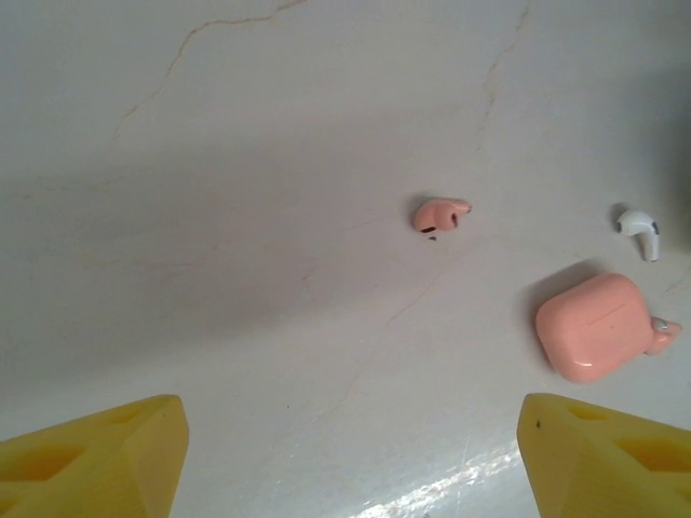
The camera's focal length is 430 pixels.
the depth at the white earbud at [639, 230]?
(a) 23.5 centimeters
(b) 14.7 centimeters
a
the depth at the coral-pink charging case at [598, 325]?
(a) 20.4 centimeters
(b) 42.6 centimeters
a
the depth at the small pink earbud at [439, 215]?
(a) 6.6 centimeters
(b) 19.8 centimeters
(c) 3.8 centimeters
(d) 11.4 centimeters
b
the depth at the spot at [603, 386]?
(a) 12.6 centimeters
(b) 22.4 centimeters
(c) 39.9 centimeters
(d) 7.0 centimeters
b
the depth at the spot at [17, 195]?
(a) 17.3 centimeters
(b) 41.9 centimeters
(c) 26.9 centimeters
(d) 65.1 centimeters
a
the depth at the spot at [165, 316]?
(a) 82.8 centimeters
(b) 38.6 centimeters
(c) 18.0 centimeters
c
